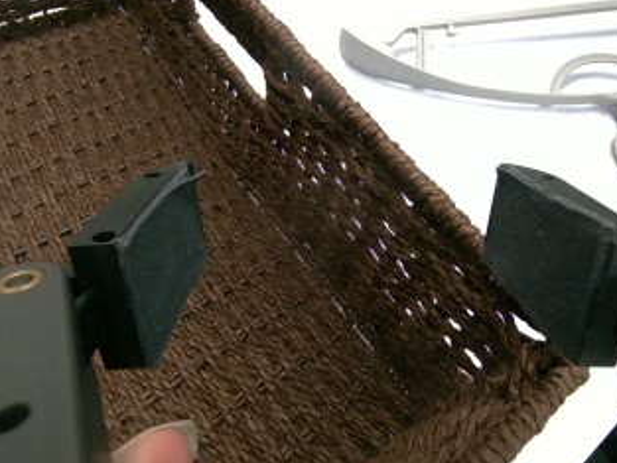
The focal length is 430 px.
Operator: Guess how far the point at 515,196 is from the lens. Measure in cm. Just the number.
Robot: 9.6
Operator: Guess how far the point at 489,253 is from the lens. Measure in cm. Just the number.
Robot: 10.7
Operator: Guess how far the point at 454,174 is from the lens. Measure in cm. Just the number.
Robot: 28.5
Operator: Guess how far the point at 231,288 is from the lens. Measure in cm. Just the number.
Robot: 22.9
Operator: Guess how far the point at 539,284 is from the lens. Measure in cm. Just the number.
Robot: 8.9
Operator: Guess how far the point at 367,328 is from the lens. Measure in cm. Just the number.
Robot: 21.7
